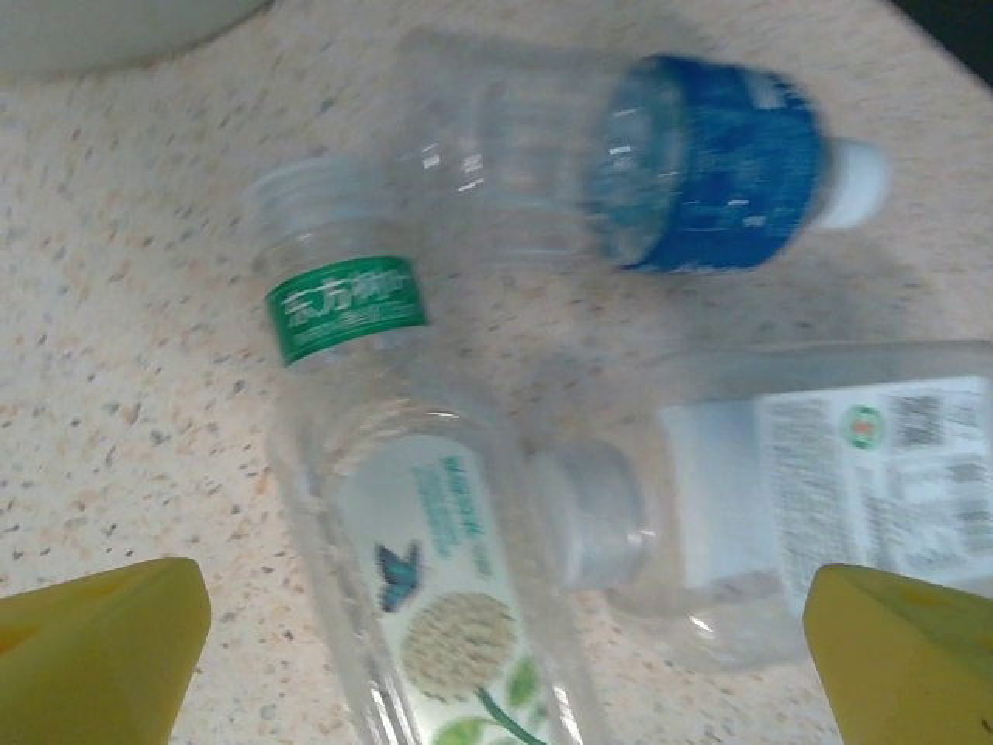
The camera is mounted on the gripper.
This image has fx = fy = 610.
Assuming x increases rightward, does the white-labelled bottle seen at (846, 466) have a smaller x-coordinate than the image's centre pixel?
no
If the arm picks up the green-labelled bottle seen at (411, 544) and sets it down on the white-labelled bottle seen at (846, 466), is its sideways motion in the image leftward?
no
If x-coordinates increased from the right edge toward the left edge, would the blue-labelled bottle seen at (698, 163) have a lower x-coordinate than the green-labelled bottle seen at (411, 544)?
yes
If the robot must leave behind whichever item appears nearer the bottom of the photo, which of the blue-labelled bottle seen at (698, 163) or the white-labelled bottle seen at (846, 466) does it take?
the blue-labelled bottle
